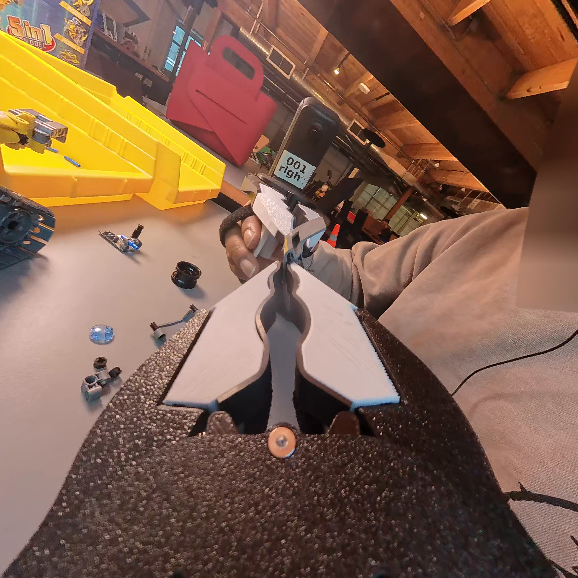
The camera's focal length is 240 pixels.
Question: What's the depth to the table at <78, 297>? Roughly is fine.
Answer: about 207 millimeters

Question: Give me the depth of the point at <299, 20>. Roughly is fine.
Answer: about 4373 millimeters

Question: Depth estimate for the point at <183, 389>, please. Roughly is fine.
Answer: about 67 millimeters

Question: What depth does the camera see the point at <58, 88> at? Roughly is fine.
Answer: about 344 millimeters

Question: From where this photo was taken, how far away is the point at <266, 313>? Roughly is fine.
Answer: about 99 millimeters

